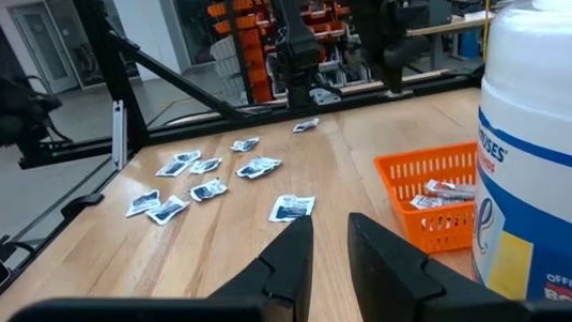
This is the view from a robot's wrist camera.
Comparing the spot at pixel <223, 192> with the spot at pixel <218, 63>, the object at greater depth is the spot at pixel <218, 63>.
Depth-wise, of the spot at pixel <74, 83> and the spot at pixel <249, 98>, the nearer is the spot at pixel <249, 98>.
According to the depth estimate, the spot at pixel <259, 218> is 0.4m from the camera.
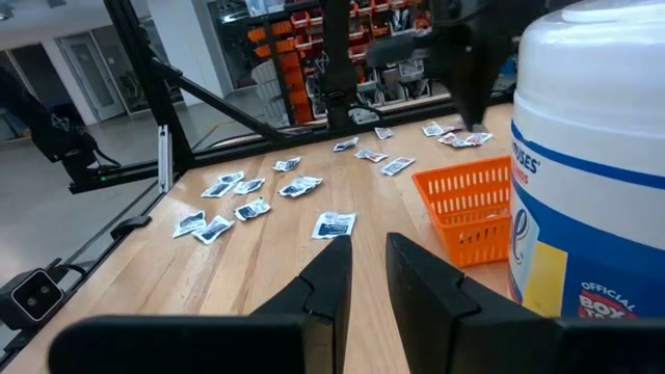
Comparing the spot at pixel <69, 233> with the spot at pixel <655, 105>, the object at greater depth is the spot at pixel <69, 233>.
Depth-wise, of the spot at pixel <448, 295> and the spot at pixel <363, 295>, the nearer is the spot at pixel <448, 295>.
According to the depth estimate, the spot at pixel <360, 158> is 0.6m from the camera.
